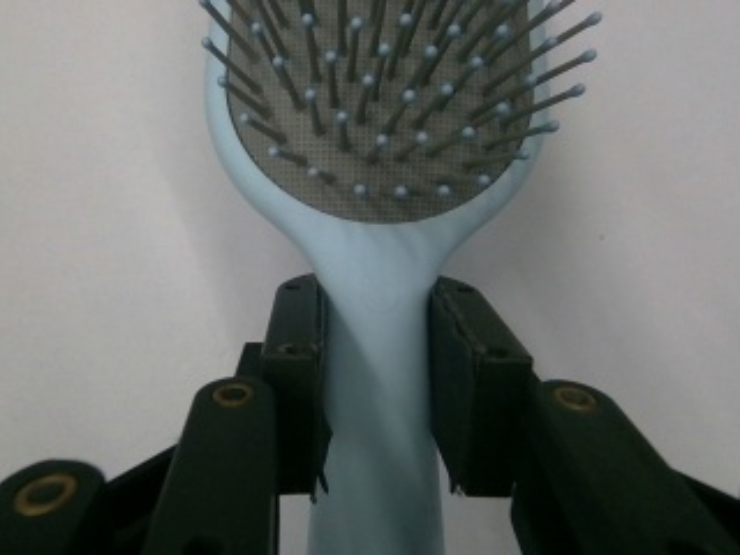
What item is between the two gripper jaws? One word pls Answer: Hairbrush
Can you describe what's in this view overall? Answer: A light blue hairbrush with a grey bristle pad is seen from above, with its bristle end at the top of the image. The black jaws of a gripper sit on either side of its handle. The background is a plain, pale surface.
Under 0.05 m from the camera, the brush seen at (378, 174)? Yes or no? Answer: No.
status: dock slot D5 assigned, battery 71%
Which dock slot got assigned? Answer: The assigned dock slot is D5.
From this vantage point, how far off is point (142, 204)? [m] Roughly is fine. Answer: 0.14 m.
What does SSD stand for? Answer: Solid-state drive
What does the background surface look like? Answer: Plain, pale greyish white
